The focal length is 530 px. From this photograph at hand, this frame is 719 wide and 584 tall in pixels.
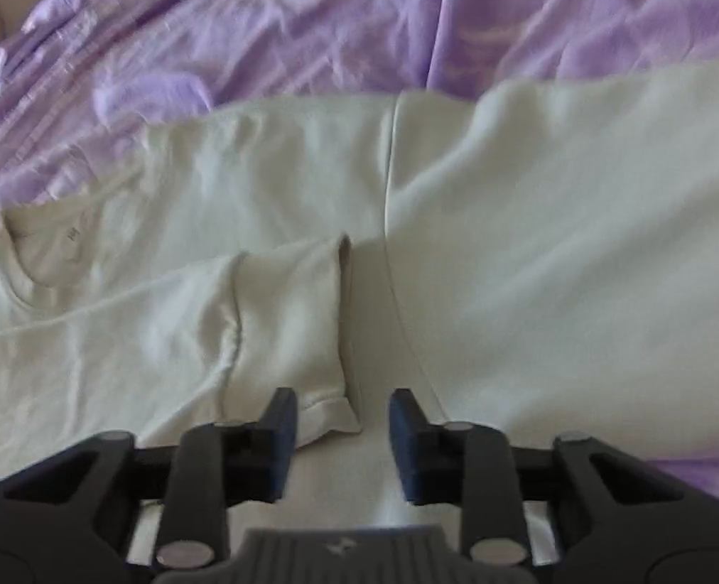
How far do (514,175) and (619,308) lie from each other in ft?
0.282

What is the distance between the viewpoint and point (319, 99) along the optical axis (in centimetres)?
30.2

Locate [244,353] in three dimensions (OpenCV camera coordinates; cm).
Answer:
(-5.2, 2.8, 23.8)

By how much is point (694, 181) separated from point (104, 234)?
13.61 inches

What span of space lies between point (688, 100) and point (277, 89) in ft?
0.799

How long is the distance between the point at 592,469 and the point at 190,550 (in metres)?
0.062

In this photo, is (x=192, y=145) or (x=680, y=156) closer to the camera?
(x=680, y=156)

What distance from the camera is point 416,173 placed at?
0.250m

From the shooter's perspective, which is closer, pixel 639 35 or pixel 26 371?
pixel 639 35

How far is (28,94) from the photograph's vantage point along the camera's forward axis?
55.3 centimetres

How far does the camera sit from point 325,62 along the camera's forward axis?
0.319 m

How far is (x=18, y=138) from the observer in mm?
476

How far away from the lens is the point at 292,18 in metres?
0.361

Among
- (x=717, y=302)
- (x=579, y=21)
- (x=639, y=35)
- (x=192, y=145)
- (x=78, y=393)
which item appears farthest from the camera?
(x=192, y=145)

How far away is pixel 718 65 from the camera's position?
180 millimetres

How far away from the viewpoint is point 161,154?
338mm

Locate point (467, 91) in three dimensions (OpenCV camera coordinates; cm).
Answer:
(5.7, -10.5, 26.5)

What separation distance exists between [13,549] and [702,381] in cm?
15.9

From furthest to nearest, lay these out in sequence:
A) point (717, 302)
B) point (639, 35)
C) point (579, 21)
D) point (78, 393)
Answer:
point (78, 393)
point (579, 21)
point (639, 35)
point (717, 302)

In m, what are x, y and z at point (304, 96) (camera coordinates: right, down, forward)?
(-0.033, -0.118, 0.308)

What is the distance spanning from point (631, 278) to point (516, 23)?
0.183 m

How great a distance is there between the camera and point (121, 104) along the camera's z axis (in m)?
0.419
